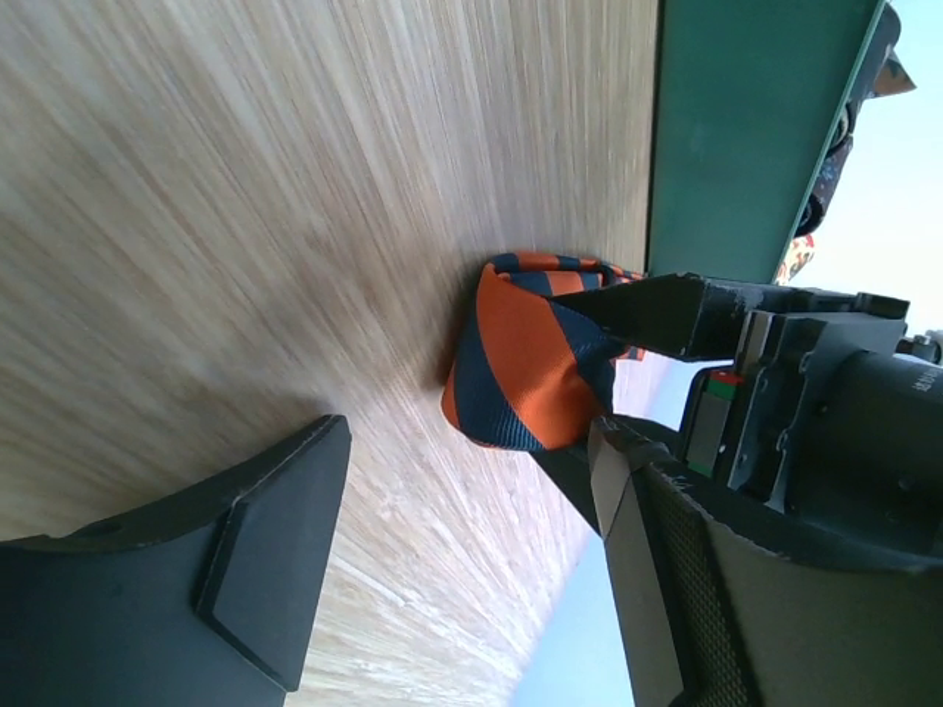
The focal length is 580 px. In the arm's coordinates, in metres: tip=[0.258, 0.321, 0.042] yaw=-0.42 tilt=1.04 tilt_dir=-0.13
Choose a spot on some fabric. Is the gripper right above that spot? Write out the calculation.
Fabric: pixel (532, 376)
Where the gripper would land: (376, 385)
Gap right in the picture: about 0.026 m
Gap up in the picture: about 0.002 m
Picture right, in the arm's axes = (cos(yaw), sin(yaw)) = (cos(-0.42), sin(-0.42)) = (0.913, -0.408)
Picture up, in the arm's axes = (-sin(yaw), cos(yaw)) = (0.408, 0.913)
Move = gap right * picture right + gap up * picture up = 0.026 * (0.913, -0.408) + 0.002 * (0.408, 0.913) = (0.025, -0.009) m
Goal = tip + move = (0.258, 0.321) + (0.025, -0.009) = (0.283, 0.312) m
Length of the move = sqrt(0.025^2 + (-0.009)^2) = 0.027 m
Lined up (within 0.02 m)? 0.027 >= 0.02, so no
